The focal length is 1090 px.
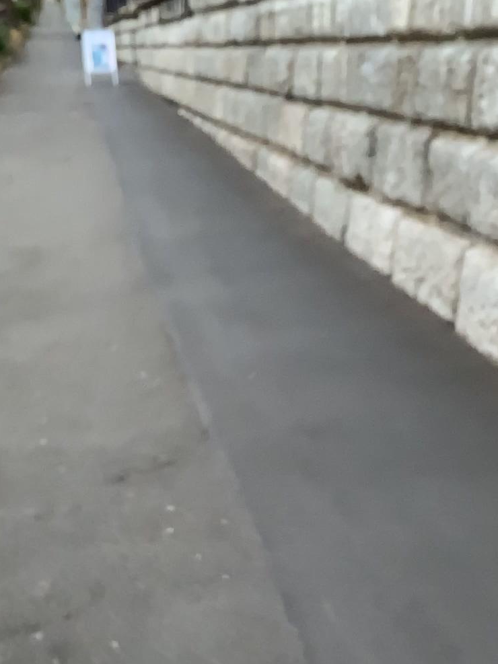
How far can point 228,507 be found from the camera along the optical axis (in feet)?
10.9

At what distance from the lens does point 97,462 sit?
3724 millimetres

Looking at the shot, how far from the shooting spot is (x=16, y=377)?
185 inches

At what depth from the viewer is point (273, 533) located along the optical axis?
124 inches

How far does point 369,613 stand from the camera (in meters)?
2.71

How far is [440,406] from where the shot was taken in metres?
4.13

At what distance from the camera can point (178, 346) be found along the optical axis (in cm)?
495

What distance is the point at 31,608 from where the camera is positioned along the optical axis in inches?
111
